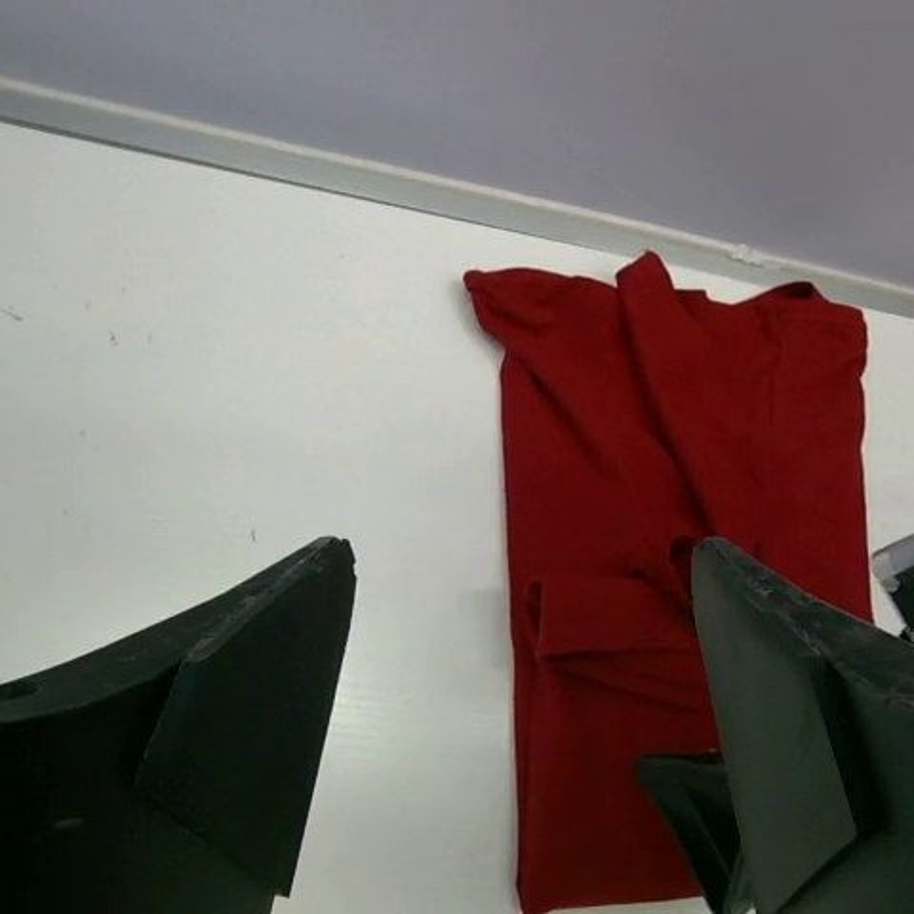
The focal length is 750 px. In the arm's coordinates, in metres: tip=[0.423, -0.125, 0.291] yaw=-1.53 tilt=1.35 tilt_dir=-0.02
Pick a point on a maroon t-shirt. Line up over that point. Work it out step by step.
Maroon t-shirt: at (673, 419)
Spot straight below the gripper: (402, 723)
Offset right in the image ≈ 0.154 m
Offset up in the image ≈ 0.187 m
Image right, in the arm's axes = (cos(yaw), sin(yaw)) = (cos(-1.53), sin(-1.53)) = (0.041, -0.999)
Image up, in the arm's axes = (-sin(yaw), cos(yaw)) = (0.999, 0.041)
Move = offset right × image right + offset up × image up = 0.154 × (0.041, -0.999) + 0.187 × (0.999, 0.041) = (0.193, -0.146) m
New position = tip + move = (0.423, -0.125) + (0.193, -0.146) = (0.616, -0.271) m
Distance to move = √(0.193² + (-0.146)²) = 0.242 m
Lined up already (within 0.02 m)? 0.242 ≥ 0.02, so no
